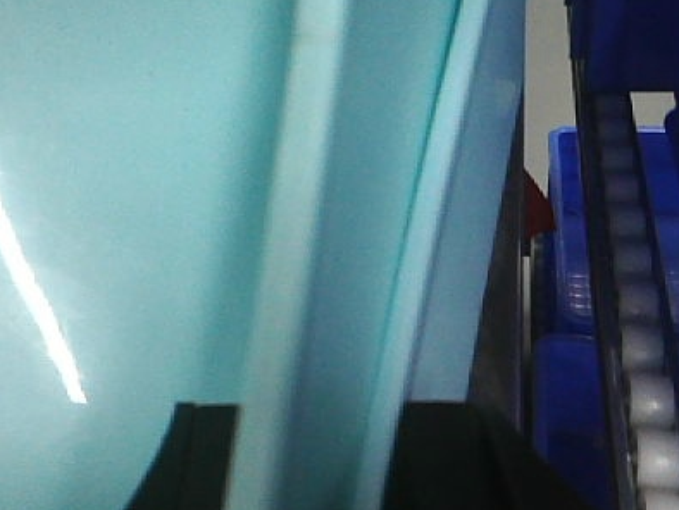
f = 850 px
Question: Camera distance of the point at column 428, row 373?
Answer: Around 13.0 cm.

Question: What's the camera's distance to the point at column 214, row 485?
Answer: Around 8.8 cm.

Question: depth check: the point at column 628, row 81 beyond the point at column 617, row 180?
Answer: Yes.

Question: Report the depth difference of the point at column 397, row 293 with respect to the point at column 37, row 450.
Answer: Around -9.1 cm.

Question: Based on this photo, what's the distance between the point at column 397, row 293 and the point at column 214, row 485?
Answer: Around 3.9 cm.

